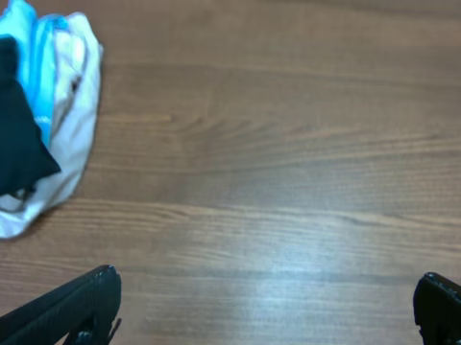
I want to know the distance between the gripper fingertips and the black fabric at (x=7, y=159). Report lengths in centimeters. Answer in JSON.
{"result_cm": 27.2}

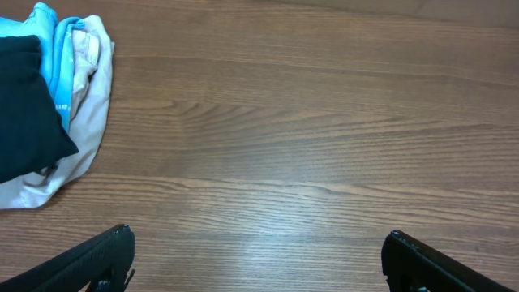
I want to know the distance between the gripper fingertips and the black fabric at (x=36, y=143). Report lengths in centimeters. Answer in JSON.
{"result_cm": 27.1}

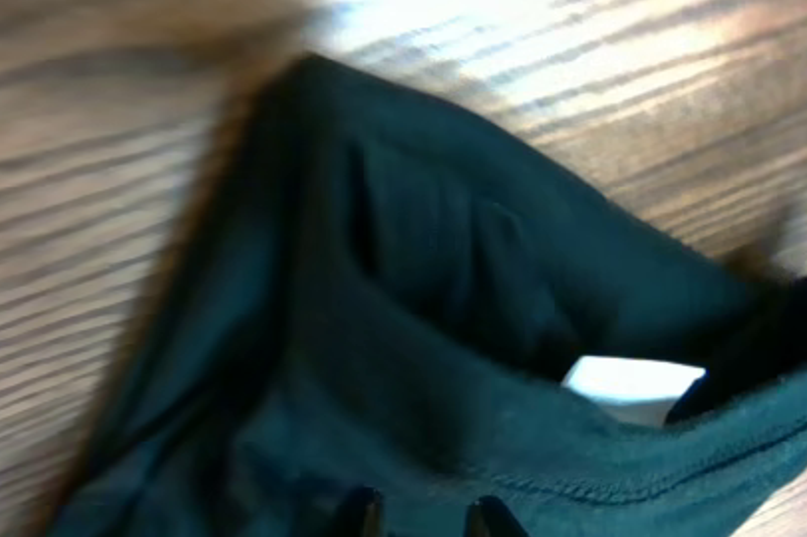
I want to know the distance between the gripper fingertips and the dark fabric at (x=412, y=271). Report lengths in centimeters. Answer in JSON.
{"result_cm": 6.6}

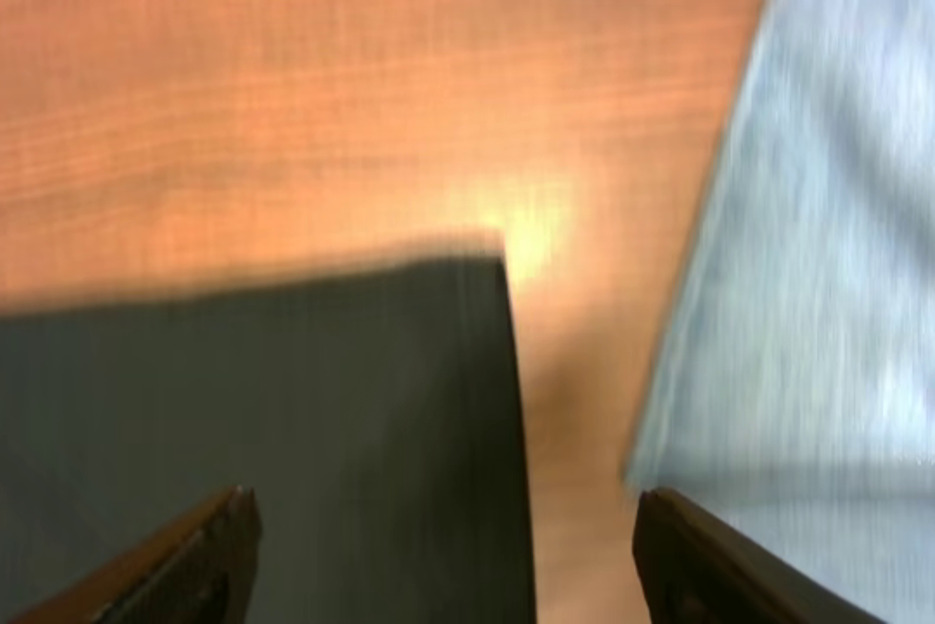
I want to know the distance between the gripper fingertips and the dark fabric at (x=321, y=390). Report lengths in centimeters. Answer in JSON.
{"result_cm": 12.5}

